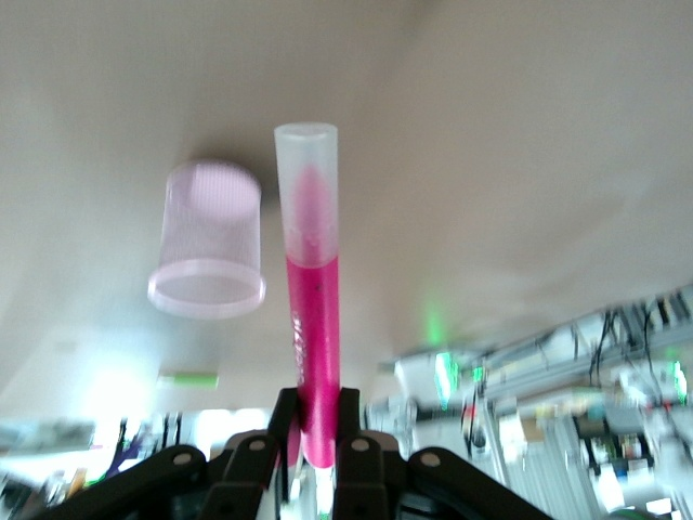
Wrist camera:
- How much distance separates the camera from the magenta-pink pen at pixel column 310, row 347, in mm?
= 130
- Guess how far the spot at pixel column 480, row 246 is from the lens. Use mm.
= 517
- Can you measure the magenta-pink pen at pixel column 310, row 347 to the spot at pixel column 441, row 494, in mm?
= 54
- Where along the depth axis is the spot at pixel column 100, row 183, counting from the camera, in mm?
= 352
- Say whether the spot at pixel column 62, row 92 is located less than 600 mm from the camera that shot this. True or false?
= True
